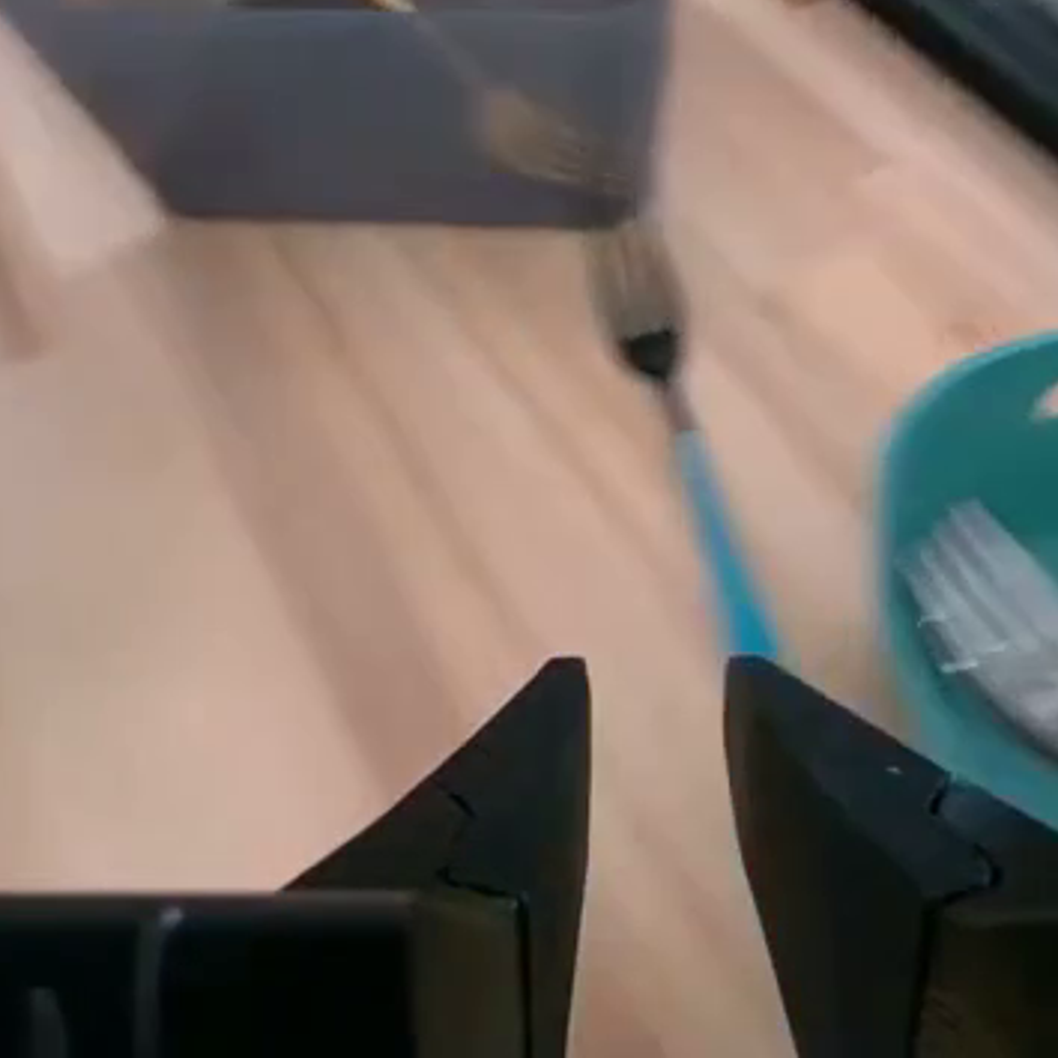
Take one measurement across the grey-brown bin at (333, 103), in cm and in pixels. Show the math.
Actual span ≈ 17.3 cm
Edge pixels: (85, 106), (656, 106)
Span in pixels = 656 - 85 = 571 px
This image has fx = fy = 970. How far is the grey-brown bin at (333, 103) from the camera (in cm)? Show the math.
Distance from the camera = focal length · actual span / span in pixels = 970 · 17.3 / 571 = 29.4 cm
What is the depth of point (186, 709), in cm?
25.2
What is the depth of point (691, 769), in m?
0.234
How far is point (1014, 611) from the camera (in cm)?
23.3
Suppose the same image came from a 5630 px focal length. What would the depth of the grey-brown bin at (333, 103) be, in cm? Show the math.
Distance from the camera = focal length · actual span / span in pixels = 5630 · 17.3 / 571 = 170.6 cm
